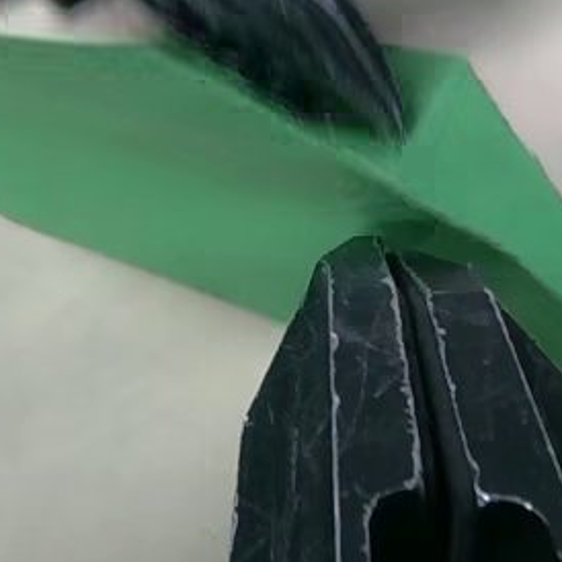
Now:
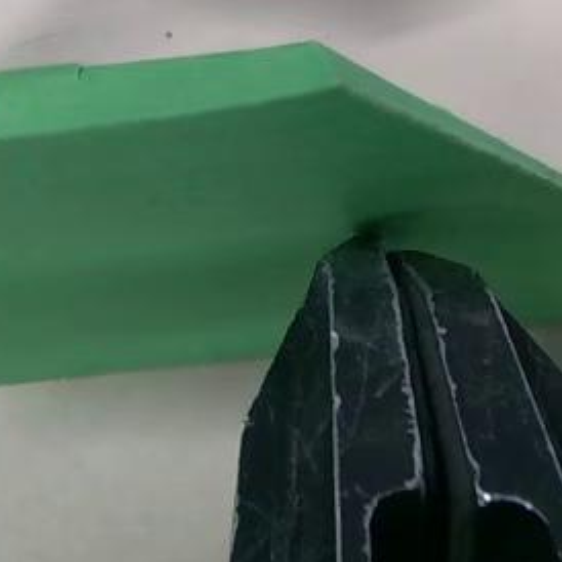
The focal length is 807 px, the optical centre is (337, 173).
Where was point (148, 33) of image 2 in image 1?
hidden
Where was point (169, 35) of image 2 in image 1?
hidden
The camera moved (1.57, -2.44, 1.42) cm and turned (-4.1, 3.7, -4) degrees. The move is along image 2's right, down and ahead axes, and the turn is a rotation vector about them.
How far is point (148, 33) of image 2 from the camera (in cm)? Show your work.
Match in image 1: hidden, so can't triangulate
Estimated depth ~ 19.0 cm
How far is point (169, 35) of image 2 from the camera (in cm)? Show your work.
Match in image 1: hidden, so can't triangulate
Estimated depth ~ 18.9 cm
